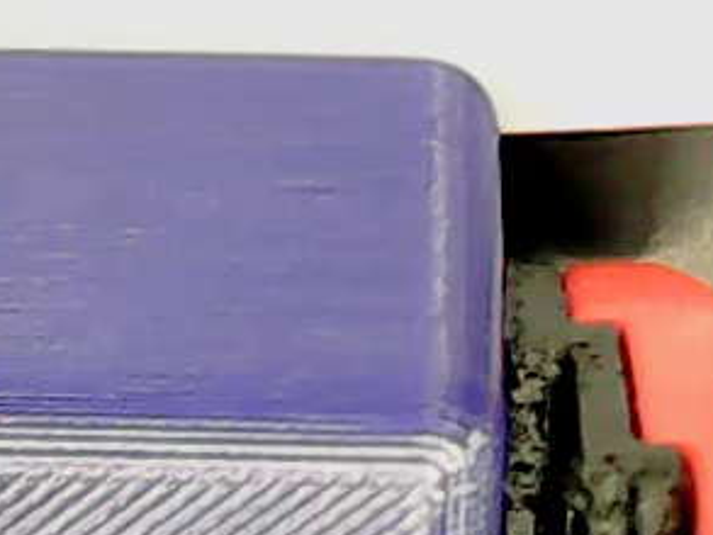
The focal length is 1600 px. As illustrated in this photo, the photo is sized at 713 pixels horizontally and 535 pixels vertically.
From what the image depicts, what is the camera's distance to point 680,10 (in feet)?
0.41

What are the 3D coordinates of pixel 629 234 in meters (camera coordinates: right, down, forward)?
(0.023, -0.003, 0.132)

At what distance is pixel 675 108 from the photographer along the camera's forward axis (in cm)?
12.7

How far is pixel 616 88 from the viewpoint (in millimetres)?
126

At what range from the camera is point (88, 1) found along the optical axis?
0.12 meters

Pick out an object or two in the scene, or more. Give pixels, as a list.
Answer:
- blue cube (171, 468)

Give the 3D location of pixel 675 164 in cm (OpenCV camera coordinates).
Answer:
(2.6, -0.8, 12.9)

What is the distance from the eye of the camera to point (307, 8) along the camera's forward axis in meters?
0.12

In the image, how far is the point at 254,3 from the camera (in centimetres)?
12.4

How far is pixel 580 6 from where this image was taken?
0.405 ft

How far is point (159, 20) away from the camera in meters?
0.12
